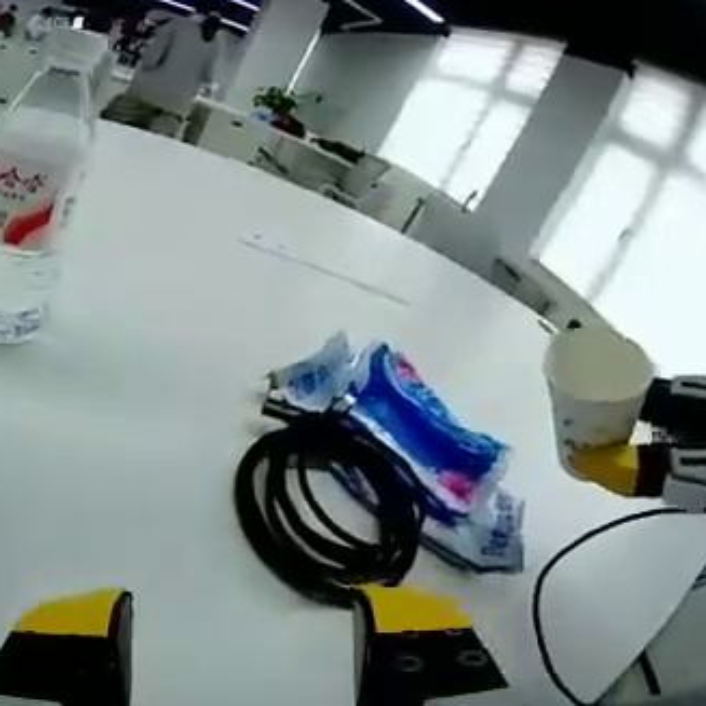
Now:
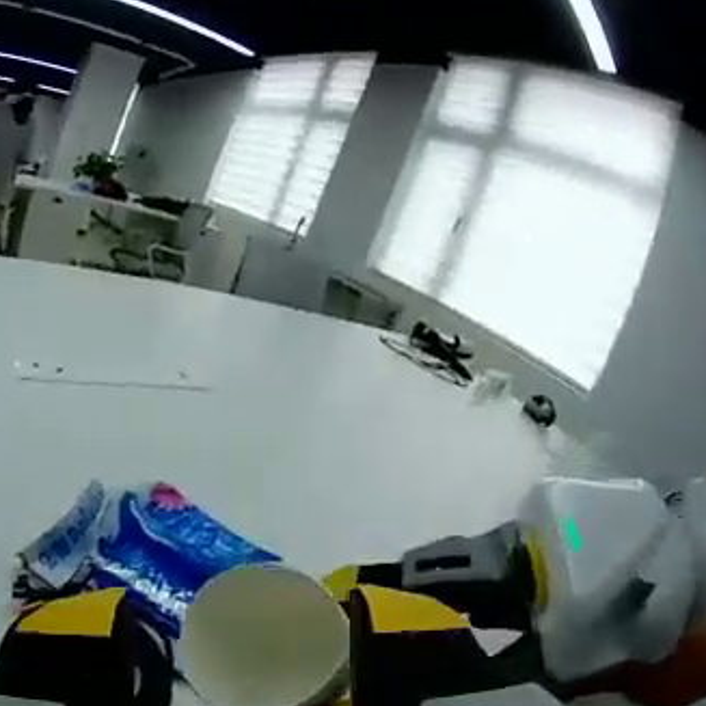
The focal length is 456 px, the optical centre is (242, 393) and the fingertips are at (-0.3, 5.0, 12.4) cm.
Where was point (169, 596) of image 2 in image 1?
[409, 455]
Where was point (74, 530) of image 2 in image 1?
[324, 369]
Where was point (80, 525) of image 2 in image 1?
[330, 367]
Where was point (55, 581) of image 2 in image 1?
[308, 409]
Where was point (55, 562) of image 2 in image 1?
[302, 394]
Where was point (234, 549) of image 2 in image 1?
[466, 428]
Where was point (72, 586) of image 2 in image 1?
[329, 417]
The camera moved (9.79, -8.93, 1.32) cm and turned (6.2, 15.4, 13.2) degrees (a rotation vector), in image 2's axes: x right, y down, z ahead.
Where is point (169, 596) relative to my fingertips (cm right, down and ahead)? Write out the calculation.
Match in image 1: (409, 455)
Lens distortion: too large to triangulate
Depth ≈ 30.7 cm
Right of the camera ≈ -5.3 cm
Down from the camera ≈ 14.9 cm
Offset = (right, down, depth) − fingertips = (-5.3, 14.9, 30.7) − (-0.3, 5.0, 12.4) = (-5.0, 9.9, 18.3) cm
Would closing now pinch that exact spot? no
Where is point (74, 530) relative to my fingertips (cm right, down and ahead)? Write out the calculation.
Match in image 1: (324, 369)
Lens distortion: too large to triangulate
Depth ≈ 32.1 cm
Right of the camera ≈ -12.8 cm
Down from the camera ≈ 10.4 cm
Offset = (right, down, depth) − fingertips = (-12.8, 10.4, 32.1) − (-0.3, 5.0, 12.4) = (-12.5, 5.4, 19.7) cm
Would closing now pinch that exact spot? no
